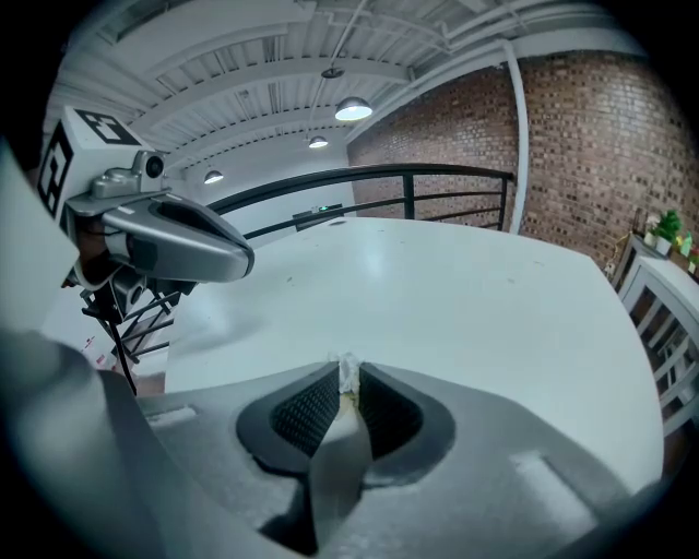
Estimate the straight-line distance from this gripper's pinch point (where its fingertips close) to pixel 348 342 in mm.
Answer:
34

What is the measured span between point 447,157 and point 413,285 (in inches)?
118.01

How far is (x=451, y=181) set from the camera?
83.34 inches

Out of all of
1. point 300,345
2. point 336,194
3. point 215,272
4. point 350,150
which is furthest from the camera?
point 336,194

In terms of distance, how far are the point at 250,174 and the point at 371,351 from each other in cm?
631.6

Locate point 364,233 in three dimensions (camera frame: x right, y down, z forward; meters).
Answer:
(0.035, -0.128, 0.410)

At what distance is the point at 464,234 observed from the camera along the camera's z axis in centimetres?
31.2

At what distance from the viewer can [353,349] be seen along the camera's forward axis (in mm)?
133

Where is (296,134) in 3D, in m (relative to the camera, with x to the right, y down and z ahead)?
(-1.750, -4.825, 4.160)

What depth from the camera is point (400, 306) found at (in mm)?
168

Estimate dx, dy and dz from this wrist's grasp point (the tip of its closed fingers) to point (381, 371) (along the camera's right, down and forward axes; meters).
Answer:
(0.025, -0.001, -0.016)

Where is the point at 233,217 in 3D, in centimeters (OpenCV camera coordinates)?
(-387.8, -217.4, 459.8)

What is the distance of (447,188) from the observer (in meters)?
2.25

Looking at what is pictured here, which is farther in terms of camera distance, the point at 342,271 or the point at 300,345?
the point at 342,271

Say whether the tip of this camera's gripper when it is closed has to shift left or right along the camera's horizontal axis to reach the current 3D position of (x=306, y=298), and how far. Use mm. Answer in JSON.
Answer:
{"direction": "left", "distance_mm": 49}

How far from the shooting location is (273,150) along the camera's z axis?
163.90 inches

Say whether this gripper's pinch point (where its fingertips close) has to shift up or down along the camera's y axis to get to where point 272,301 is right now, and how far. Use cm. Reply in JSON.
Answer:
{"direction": "up", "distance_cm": 2.8}

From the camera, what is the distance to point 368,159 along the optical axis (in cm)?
406.0

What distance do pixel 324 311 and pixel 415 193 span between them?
362.3 cm

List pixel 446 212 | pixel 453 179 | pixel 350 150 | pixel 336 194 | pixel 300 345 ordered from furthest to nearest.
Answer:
pixel 336 194
pixel 350 150
pixel 446 212
pixel 453 179
pixel 300 345

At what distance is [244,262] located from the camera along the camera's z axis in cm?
10.7

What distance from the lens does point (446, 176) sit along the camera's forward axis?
2.17 m

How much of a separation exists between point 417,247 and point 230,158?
6.47m

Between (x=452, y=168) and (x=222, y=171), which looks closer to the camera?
(x=452, y=168)

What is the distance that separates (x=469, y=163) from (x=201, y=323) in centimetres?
296.1

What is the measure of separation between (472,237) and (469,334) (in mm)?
265

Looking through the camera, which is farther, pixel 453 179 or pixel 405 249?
pixel 453 179
